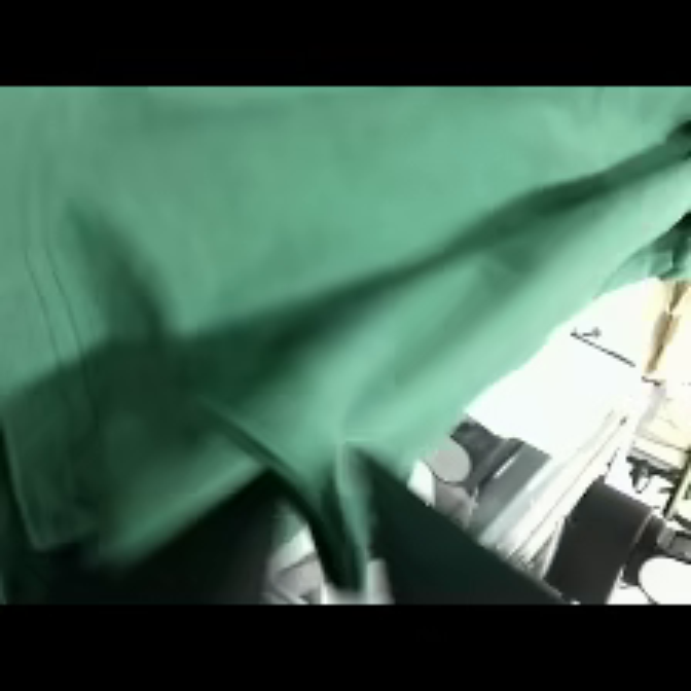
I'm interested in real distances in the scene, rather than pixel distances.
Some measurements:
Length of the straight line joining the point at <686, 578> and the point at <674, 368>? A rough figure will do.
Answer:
Around 302mm.
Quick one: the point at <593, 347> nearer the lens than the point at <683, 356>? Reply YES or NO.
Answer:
YES.
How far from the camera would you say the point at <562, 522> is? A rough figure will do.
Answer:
That's 807mm.
